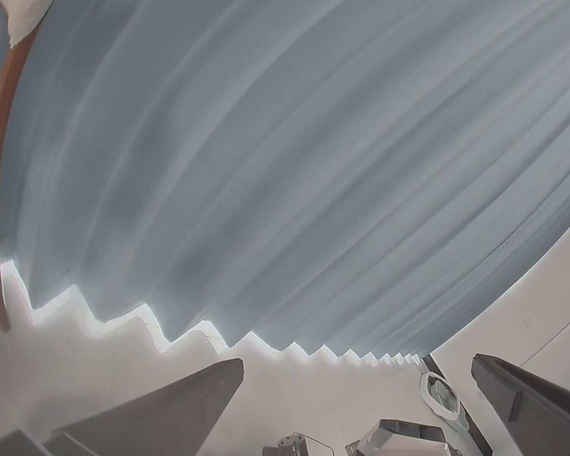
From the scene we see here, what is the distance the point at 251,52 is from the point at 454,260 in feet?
3.282

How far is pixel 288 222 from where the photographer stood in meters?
0.548

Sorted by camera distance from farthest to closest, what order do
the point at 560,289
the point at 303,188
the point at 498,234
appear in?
the point at 560,289 > the point at 498,234 > the point at 303,188

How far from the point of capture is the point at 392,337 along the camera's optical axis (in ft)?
3.982

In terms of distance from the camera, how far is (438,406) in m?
1.185

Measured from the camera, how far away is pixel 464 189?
607 millimetres

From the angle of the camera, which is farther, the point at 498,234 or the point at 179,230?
the point at 498,234

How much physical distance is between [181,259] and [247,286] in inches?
8.65

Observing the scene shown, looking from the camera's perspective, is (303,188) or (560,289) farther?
(560,289)

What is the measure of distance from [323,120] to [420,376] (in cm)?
196.1

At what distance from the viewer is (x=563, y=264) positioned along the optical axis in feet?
3.731

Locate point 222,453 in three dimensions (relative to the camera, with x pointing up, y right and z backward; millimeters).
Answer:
(-601, -212, -531)

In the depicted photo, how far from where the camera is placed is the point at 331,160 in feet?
1.589

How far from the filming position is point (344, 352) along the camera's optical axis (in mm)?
1163

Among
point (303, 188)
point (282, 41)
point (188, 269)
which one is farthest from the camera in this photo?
point (188, 269)

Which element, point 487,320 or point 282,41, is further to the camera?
point 487,320

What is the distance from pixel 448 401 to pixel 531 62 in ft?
7.192

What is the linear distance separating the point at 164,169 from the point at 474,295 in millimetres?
1662

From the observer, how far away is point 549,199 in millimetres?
780

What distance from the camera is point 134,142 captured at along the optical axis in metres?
0.430

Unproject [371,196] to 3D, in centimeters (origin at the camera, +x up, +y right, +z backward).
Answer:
(8.3, 21.9, -60.1)

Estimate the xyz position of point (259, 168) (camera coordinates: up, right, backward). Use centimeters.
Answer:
(12.7, -5.7, -53.2)

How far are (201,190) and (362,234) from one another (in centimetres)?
40.5
